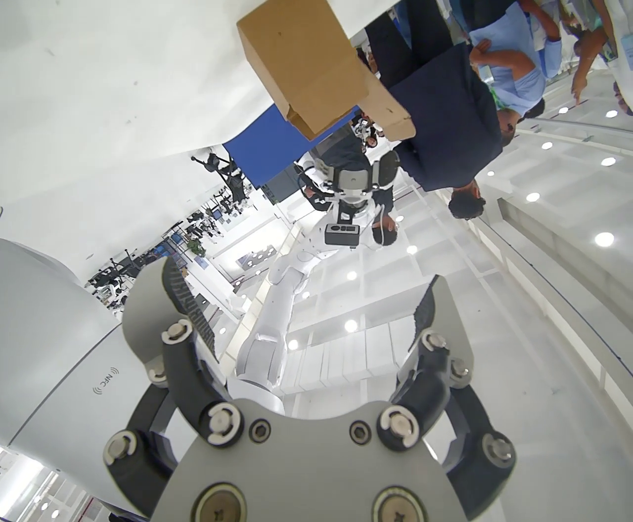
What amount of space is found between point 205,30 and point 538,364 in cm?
576.4

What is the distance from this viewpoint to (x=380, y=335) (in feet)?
18.84

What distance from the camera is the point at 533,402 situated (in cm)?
369.3

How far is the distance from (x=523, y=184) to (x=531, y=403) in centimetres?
429.4

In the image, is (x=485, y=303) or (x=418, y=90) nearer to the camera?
(x=418, y=90)

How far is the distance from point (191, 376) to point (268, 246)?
8.39 meters

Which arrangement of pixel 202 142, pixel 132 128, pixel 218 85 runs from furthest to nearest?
pixel 202 142 → pixel 218 85 → pixel 132 128

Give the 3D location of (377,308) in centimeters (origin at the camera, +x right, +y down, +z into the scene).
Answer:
(185.4, 110.6, 631.1)

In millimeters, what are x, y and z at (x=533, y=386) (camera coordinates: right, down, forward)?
(3900, 2060, 3799)

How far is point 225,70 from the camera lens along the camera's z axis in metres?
0.26

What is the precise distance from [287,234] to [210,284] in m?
3.07

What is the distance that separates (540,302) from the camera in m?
4.07

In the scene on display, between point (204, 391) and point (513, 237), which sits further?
point (513, 237)

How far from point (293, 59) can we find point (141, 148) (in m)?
0.22

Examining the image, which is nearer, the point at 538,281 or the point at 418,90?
the point at 418,90

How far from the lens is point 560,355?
3.71m

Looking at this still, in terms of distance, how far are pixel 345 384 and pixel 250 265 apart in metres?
5.00

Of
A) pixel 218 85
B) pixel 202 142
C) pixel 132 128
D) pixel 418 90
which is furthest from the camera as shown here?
pixel 418 90

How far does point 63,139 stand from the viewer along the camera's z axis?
181mm

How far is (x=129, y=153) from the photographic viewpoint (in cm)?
28.2

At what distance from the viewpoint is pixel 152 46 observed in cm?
16.1

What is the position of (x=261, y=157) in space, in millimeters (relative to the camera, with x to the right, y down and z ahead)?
(-227, -537, 1152)

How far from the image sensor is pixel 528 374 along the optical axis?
12.846 feet
